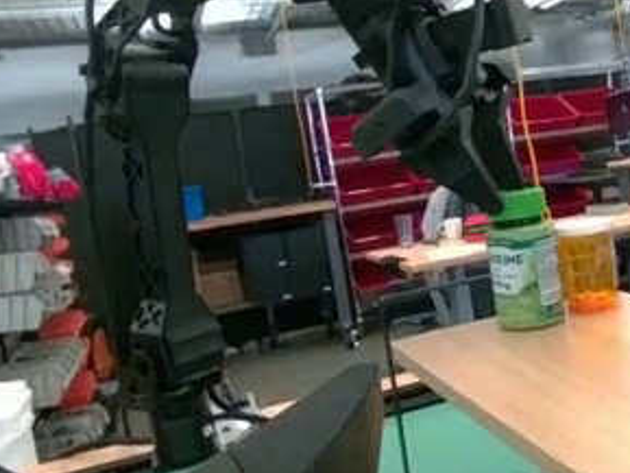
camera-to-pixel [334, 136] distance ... 440 cm
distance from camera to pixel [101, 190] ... 74 cm
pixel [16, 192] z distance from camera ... 281 cm
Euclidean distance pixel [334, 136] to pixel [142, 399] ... 377 cm
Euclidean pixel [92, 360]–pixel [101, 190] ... 301 cm
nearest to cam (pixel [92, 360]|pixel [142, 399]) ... Pixel [142, 399]
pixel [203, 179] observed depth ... 438 cm
